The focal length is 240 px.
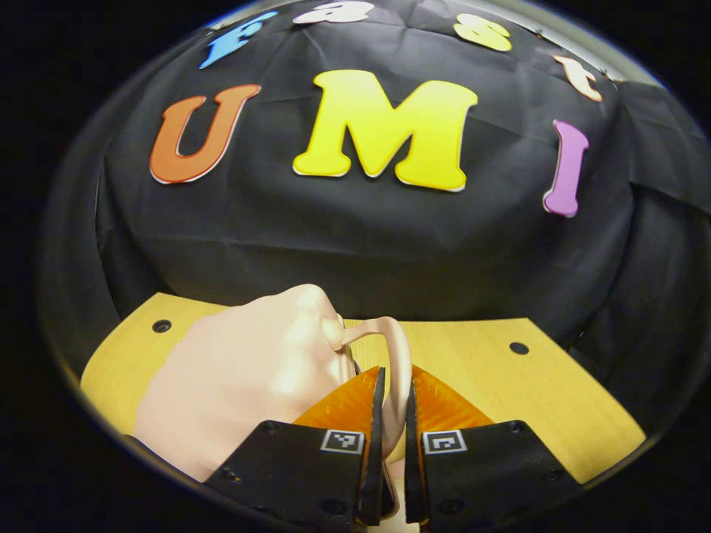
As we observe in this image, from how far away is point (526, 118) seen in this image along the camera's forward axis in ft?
1.020

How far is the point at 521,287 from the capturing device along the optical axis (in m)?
0.462

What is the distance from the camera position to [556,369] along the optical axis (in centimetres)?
31.9

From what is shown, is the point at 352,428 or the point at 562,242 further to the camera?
the point at 562,242

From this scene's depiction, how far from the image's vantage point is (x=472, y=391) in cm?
30.9

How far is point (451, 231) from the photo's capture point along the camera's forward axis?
414mm

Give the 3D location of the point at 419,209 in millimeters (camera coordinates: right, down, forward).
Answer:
(113, -118, 402)

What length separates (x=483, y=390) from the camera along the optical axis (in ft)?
1.009

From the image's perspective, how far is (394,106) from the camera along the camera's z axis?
1.091 feet

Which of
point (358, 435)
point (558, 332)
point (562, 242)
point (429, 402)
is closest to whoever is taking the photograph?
point (358, 435)

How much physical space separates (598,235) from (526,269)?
12.14 inches

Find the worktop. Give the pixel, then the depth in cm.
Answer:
[521, 377], 31.9 cm

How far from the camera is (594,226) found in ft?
1.255

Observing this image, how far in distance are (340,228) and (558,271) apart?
55.6cm

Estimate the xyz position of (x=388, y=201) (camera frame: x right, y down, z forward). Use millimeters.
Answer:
(55, -131, 399)

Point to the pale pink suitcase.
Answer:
(240, 377)

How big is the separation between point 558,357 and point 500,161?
1.722 feet

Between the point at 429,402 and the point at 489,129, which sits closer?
the point at 429,402

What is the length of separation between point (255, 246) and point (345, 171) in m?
0.236
